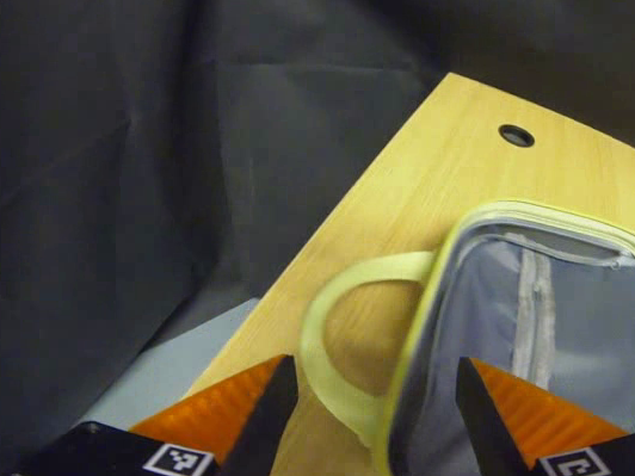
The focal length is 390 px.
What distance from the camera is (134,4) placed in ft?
1.16

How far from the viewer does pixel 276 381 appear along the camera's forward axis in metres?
0.13

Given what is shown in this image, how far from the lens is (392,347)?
26.5cm

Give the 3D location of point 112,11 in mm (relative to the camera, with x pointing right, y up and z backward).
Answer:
(-275, 301, -339)

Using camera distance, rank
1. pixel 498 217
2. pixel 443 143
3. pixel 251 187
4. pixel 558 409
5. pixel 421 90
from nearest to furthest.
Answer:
pixel 558 409 < pixel 498 217 < pixel 443 143 < pixel 421 90 < pixel 251 187

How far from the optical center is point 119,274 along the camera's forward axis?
0.73 meters

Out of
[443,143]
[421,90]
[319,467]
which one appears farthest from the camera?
[421,90]

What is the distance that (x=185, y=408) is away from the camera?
0.11m

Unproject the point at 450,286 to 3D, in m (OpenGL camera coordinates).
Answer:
(0.103, -0.045, -0.281)

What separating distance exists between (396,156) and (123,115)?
0.40 m

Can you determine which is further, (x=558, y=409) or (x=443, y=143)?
(x=443, y=143)

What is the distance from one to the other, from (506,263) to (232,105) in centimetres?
53.6

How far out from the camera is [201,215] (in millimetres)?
810

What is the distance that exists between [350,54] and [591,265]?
0.49m

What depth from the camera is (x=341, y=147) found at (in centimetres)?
65.8

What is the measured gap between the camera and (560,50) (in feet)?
1.28

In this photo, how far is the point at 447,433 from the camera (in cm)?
20.4

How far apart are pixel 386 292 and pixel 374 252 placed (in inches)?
2.20

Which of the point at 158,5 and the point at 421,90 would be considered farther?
the point at 421,90

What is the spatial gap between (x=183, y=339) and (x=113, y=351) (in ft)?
0.81

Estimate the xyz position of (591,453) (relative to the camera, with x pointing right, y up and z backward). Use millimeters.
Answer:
(61, -63, -59)

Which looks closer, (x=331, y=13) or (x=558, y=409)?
(x=558, y=409)

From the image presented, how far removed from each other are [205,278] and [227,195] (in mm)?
343
